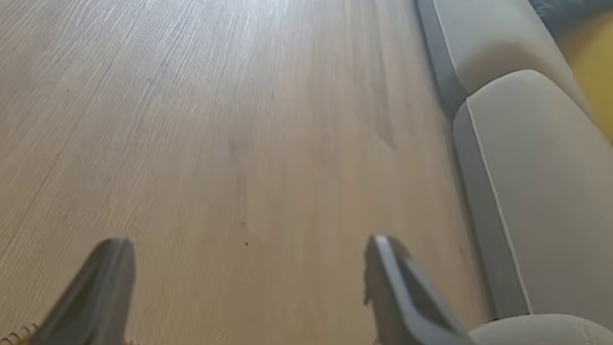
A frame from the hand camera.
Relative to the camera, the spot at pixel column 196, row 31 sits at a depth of 1121 mm.
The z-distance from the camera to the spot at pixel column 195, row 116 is 964 mm.
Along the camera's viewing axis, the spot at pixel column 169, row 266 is 736 mm out.
